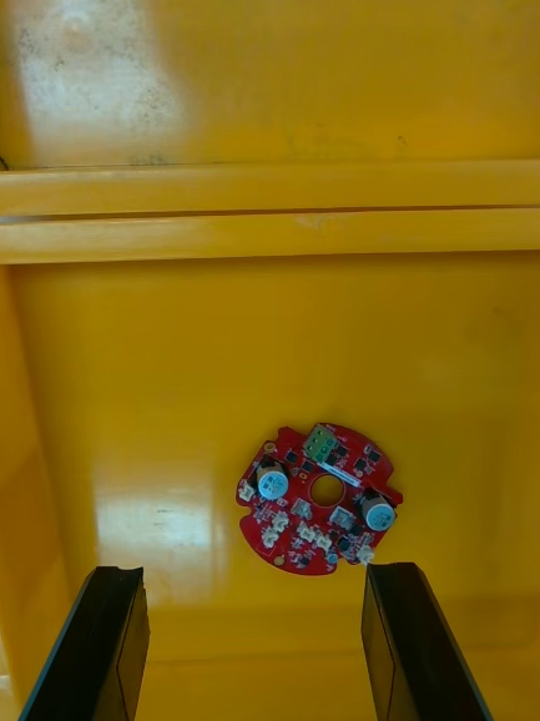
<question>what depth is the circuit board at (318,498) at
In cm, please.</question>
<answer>Approx. 28.2 centimeters.</answer>
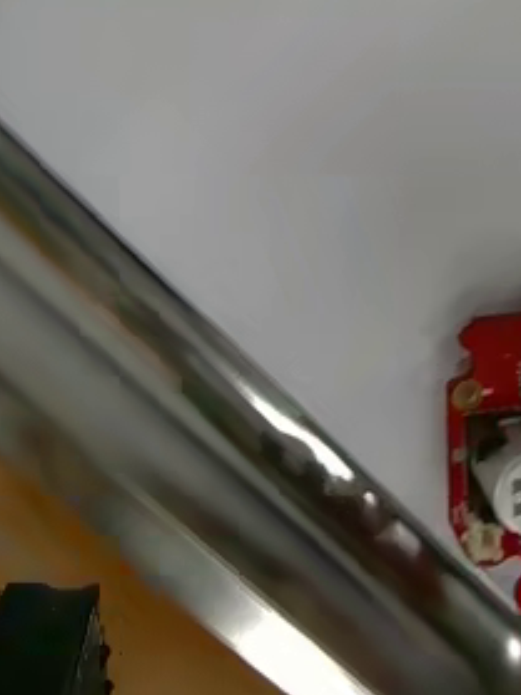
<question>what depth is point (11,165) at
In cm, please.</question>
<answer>Approx. 16.3 centimeters.</answer>
